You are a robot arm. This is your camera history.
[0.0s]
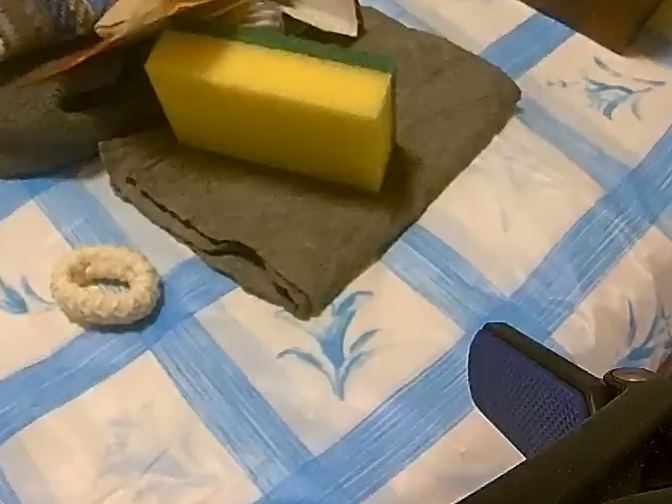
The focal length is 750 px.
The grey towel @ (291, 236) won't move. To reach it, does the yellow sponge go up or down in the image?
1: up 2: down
2
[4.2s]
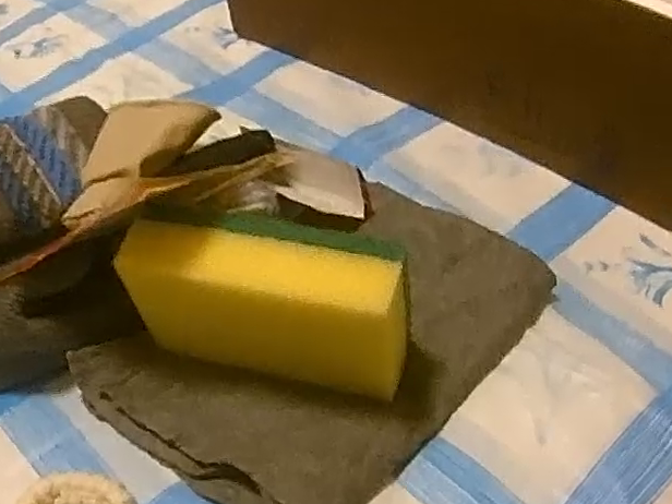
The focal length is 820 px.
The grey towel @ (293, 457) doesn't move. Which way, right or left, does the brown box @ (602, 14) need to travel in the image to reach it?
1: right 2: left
2
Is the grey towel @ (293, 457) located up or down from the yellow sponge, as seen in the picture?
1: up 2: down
2
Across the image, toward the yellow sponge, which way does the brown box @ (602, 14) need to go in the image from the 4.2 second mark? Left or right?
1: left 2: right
1
